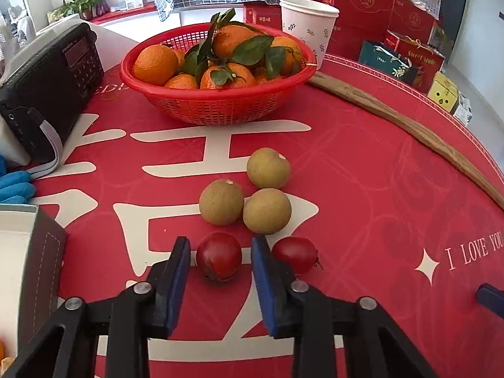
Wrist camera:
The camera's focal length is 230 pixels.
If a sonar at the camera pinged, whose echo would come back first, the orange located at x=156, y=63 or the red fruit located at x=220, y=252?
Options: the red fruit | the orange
the red fruit
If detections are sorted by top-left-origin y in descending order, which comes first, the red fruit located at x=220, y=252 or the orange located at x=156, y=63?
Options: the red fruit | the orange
the red fruit
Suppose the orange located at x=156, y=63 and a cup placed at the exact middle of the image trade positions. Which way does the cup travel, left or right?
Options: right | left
left
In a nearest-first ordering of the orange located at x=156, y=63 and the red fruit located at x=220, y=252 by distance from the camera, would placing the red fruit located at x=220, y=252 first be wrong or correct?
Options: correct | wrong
correct
